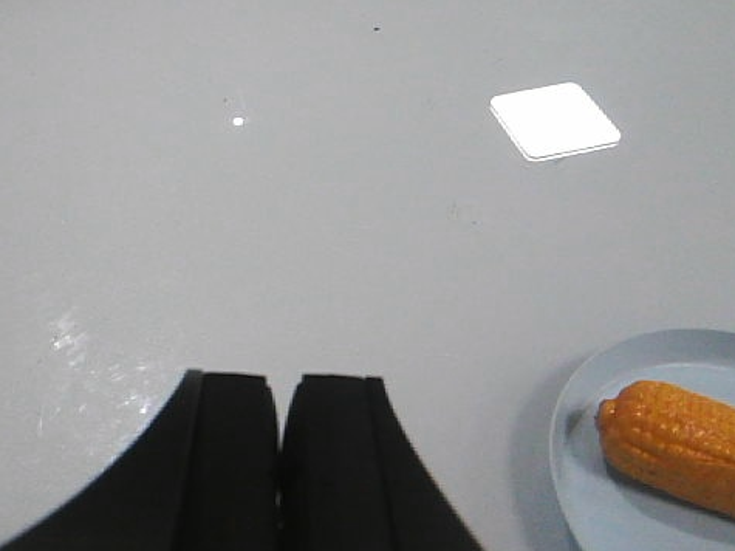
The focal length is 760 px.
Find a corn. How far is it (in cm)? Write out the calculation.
Position in the image: (689, 444)
Edge pixels: (678, 498), (714, 399)
Size in pixels = sqrt((714 - 678)^2 + (498 - 399)^2) = 105 px
Real size: about 4.9 cm
Depth = focal length * real size / size in pixels = 760 * 4.9 / 105 = 35.5 cm
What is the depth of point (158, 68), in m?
0.66
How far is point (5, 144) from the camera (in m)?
0.59
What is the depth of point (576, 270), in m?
0.47
